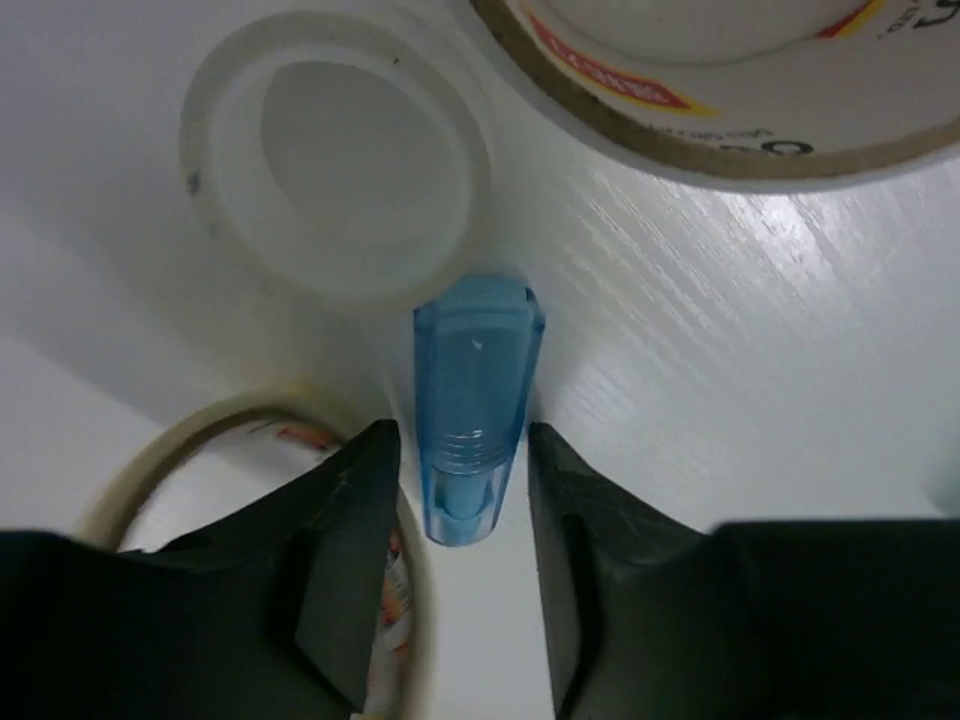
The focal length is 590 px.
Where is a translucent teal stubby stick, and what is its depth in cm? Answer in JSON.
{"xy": [477, 333], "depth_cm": 11.9}
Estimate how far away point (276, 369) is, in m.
0.142
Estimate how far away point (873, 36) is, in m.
0.080
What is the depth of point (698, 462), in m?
0.155
